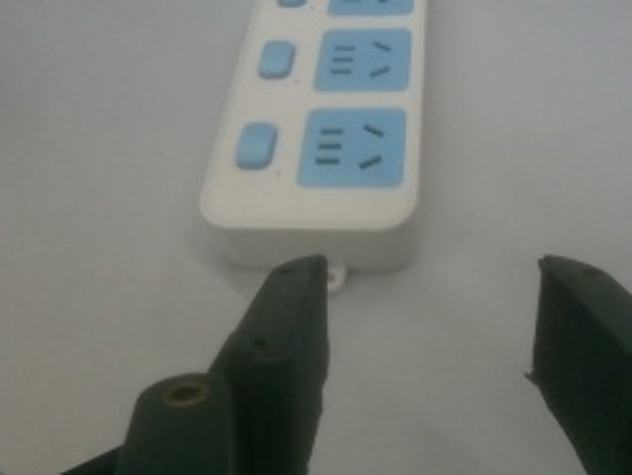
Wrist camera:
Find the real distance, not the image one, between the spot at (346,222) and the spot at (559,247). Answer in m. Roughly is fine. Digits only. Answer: 0.08
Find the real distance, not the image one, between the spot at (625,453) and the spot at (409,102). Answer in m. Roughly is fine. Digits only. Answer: 0.15
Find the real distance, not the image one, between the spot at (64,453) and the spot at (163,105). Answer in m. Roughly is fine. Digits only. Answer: 0.15
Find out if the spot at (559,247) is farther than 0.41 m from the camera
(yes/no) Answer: No.
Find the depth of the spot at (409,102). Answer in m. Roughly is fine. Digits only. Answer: 0.19
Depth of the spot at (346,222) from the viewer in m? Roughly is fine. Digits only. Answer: 0.17
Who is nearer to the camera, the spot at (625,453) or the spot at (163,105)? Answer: spot at (625,453)
